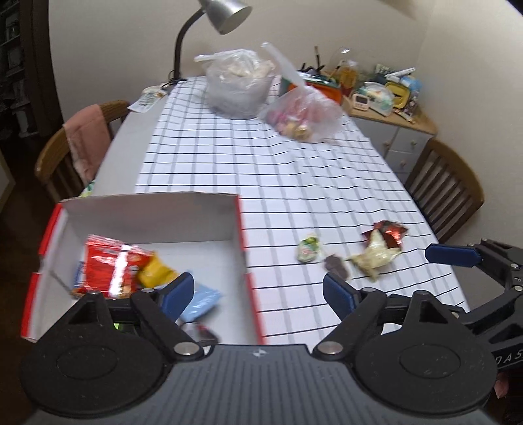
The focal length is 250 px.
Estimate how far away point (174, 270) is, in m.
0.355
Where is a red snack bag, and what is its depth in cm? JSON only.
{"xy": [110, 265], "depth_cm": 27.6}
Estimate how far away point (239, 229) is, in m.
0.301
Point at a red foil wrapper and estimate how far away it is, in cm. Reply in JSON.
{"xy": [390, 231], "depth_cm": 39.9}
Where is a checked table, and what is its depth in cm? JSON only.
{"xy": [261, 170], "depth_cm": 54.8}
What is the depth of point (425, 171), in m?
1.059
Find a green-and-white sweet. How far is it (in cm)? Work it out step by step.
Location: (308, 249)
Opposite edges: (308, 235), (308, 263)
Span in pixels = 263 - 235 = 28 px
Real span ≈ 4.9 cm
Depth = focal length · real span / span in pixels = 250 · 4.9 / 28 = 43.8 cm
